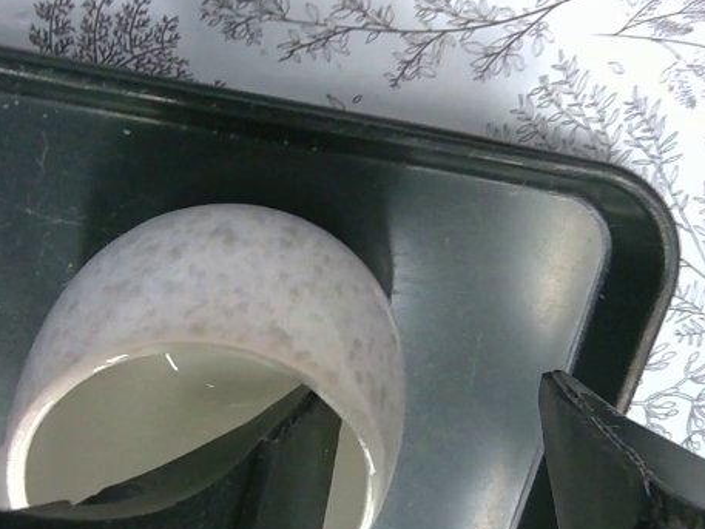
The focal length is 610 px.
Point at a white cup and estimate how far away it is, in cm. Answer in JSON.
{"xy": [219, 307], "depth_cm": 12.6}
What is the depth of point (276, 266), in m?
0.14
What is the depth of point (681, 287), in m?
0.23
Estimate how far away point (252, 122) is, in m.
0.18
